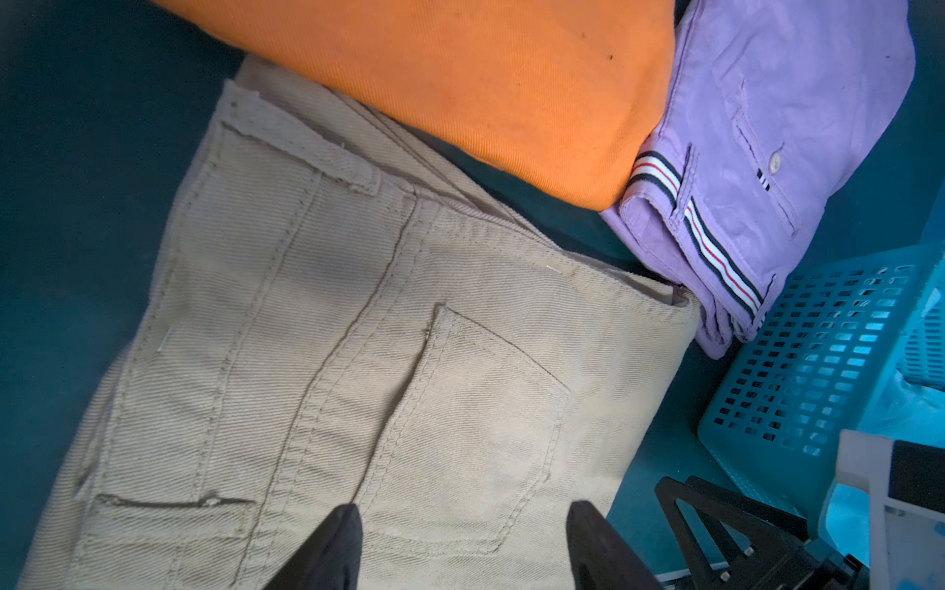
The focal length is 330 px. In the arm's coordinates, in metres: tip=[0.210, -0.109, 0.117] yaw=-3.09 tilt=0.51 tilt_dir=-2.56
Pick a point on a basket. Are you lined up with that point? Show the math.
Basket: pixel (851, 326)
Spot straight below the gripper: (401, 377)
Gap right in the picture ≈ 0.333 m
Gap up in the picture ≈ -0.003 m
Picture right, in the arm's axes = (cos(yaw), sin(yaw)) = (cos(-3.09), sin(-3.09)) = (-0.999, -0.052)
Picture up, in the arm's axes = (-sin(yaw), cos(yaw)) = (0.052, -0.999)
Move = gap right × picture right + gap up × picture up = 0.333 × (-0.999, -0.052) + (-0.003) × (0.052, -0.999) = (-0.333, -0.014) m
Target = tip + move = (0.210, -0.109) + (-0.333, -0.014) = (-0.123, -0.123) m
Distance to move = √((-0.333)² + (-0.014)²) = 0.333 m
Lined up (within 0.02 m)? 0.333 ≥ 0.02, so no
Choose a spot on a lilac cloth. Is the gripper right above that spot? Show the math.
Lilac cloth: pixel (792, 74)
Spot straight below the gripper: (401, 377)
Gap right in the picture ≈ 0.299 m
Gap up in the picture ≈ 0.169 m
Picture right, in the arm's axes = (cos(yaw), sin(yaw)) = (cos(-3.09), sin(-3.09)) = (-0.999, -0.052)
Picture up, in the arm's axes = (-sin(yaw), cos(yaw)) = (0.052, -0.999)
Move = gap right × picture right + gap up × picture up = 0.299 × (-0.999, -0.052) + 0.169 × (0.052, -0.999) = (-0.290, -0.184) m
Target = tip + move = (0.210, -0.109) + (-0.290, -0.184) = (-0.080, -0.293) m
Distance to move = √((-0.290)² + (-0.184)²) = 0.343 m
Lined up (within 0.02 m)? 0.343 ≥ 0.02, so no
